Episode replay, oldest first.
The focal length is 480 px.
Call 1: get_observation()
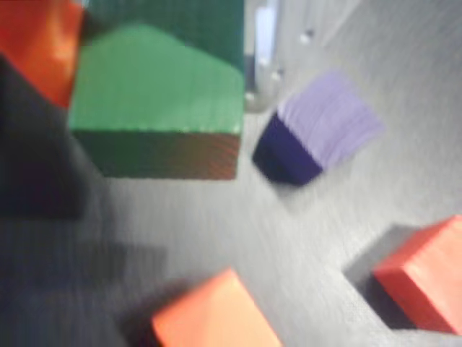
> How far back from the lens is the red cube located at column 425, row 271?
~117mm
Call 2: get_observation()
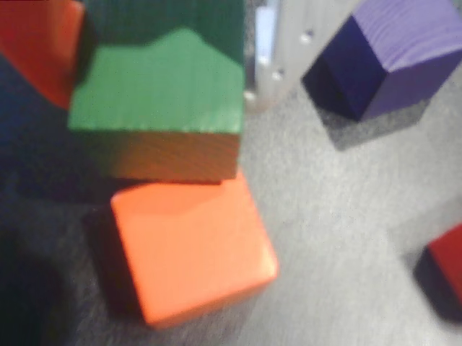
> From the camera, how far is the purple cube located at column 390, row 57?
~85mm
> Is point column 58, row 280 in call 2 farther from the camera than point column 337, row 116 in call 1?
No
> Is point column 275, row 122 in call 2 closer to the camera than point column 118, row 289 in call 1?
Yes
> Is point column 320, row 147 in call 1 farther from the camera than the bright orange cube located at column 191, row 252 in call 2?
Yes
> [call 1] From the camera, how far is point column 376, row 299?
~134mm
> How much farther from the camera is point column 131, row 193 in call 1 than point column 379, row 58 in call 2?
54mm
